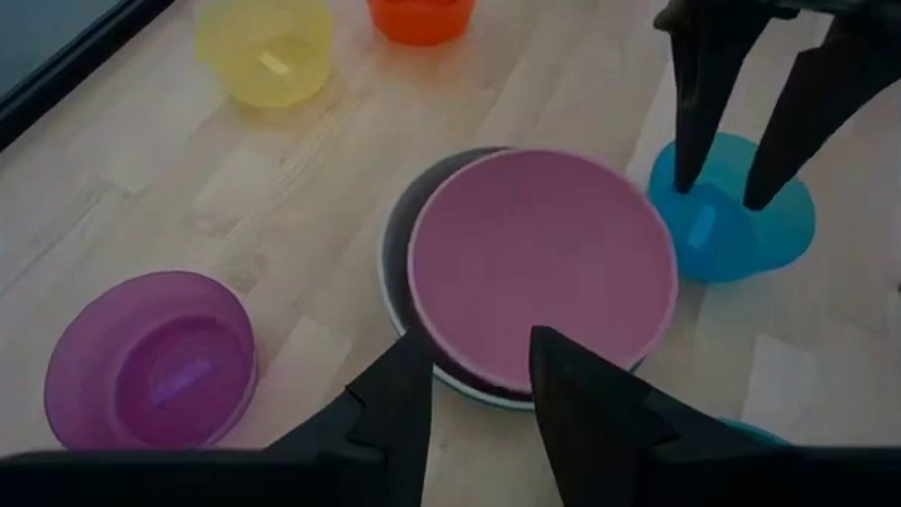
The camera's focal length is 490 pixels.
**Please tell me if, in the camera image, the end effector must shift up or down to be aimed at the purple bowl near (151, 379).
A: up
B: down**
B

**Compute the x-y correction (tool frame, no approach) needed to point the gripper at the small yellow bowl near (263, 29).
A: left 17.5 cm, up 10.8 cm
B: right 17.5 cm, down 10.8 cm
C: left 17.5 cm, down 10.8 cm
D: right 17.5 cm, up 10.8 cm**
A

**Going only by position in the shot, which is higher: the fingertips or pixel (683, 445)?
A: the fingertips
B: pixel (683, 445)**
A

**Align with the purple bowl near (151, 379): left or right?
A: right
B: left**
B

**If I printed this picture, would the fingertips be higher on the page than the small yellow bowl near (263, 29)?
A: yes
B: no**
B

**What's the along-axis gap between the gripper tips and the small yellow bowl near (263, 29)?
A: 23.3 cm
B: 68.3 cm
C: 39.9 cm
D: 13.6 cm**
C

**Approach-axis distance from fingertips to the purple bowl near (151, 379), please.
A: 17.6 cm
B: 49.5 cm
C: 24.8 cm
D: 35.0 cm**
A

